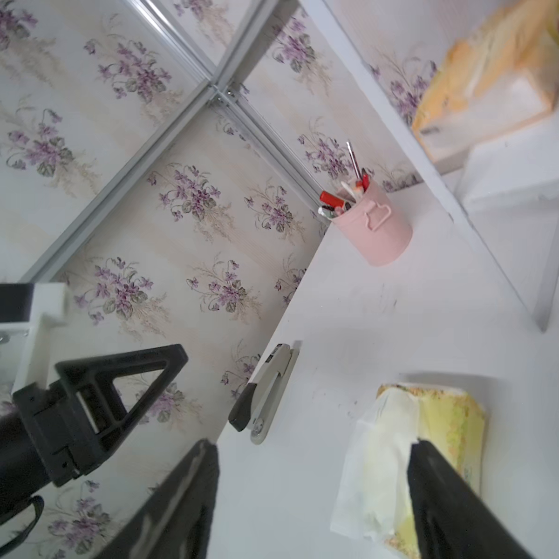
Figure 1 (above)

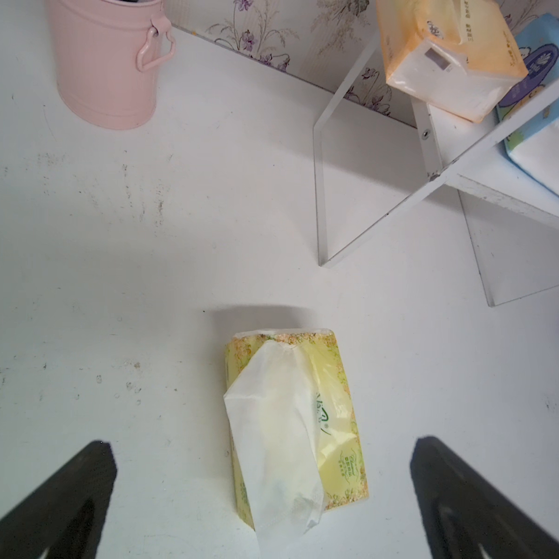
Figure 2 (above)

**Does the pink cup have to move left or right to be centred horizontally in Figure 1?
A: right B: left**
B

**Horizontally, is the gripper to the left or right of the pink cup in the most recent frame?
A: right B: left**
A

